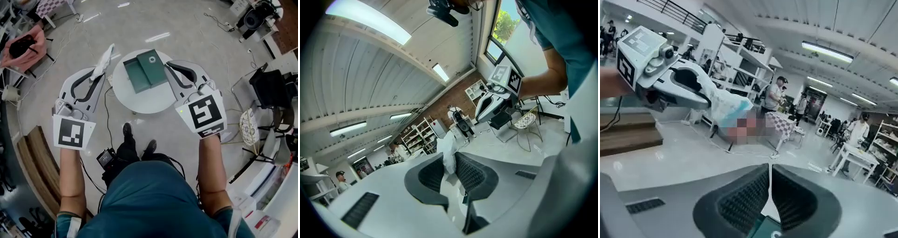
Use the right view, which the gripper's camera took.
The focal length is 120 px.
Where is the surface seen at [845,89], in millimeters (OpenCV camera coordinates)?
(5386, -1557, 5264)

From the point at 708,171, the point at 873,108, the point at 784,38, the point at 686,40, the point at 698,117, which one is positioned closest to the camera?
the point at 708,171

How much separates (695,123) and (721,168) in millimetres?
1937

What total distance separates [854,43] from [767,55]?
3997 millimetres

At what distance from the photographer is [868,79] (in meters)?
3.654

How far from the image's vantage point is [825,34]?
2434 mm

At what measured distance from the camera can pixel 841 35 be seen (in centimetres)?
219.7

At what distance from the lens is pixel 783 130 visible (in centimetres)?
362.5

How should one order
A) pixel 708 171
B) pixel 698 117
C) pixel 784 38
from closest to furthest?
pixel 708 171 < pixel 698 117 < pixel 784 38

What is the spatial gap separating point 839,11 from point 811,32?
1.127m

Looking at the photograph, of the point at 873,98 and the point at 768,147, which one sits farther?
the point at 873,98

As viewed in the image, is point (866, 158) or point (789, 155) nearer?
point (866, 158)

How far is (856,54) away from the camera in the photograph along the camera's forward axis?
2.591 meters

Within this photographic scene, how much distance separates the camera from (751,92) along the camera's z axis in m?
4.406

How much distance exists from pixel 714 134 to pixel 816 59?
549.4 centimetres

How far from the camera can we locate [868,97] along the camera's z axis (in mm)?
4703

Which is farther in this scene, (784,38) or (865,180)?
(784,38)

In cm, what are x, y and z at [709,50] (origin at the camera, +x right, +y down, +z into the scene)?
(-348.1, -566.8, 904.8)

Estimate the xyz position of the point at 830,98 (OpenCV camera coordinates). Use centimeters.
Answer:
(473.1, -113.2, 592.4)

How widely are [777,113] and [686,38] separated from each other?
1053.8cm

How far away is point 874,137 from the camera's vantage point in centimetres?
468.1

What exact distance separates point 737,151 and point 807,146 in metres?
3.453

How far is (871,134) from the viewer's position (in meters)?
5.200
